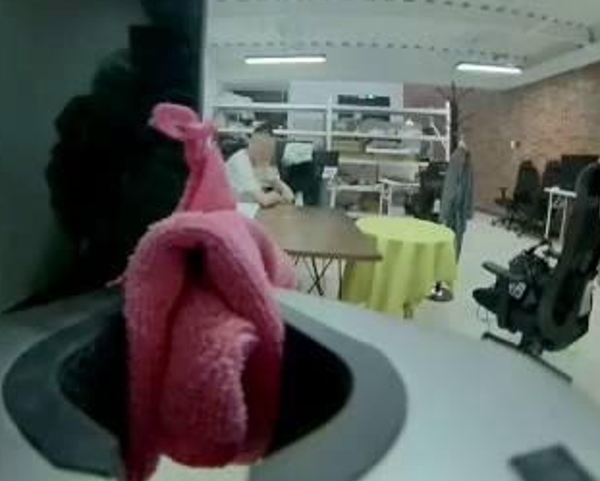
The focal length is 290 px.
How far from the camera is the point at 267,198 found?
2.14 metres

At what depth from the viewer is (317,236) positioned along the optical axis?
1545 millimetres

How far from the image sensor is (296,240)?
1476 millimetres

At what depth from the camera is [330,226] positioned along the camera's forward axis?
1730mm

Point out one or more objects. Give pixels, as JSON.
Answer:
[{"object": "folded cloth", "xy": [199, 333]}]

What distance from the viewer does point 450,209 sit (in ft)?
7.78

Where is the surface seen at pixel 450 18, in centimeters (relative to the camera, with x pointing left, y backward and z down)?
(-197.8, -282.2, -236.4)

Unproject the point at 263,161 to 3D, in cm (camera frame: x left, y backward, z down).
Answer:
(28.5, -236.0, -63.8)

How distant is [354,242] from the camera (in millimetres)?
1472

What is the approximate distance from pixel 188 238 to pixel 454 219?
2.64 m

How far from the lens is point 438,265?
1.70 m

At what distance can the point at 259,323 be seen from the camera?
0.08 metres
